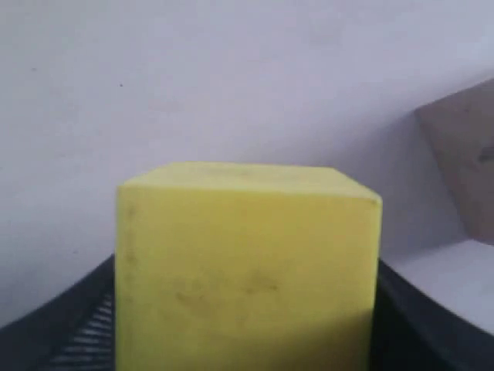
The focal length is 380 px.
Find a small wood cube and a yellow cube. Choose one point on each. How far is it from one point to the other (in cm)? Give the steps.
Small wood cube: at (457, 123), depth ≈ 17.8 cm
Yellow cube: at (248, 262), depth ≈ 7.9 cm
Gap in the image plane ≈ 10.6 cm
Depth gap = 17.8 − 7.9 = 9.9 cm
Distance = √(gap in the image plane² + depth gap²) = √(10.6² + 9.9²) = 14.5 cm
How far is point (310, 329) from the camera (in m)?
0.071
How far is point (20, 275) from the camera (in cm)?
21.0
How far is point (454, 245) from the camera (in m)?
0.215
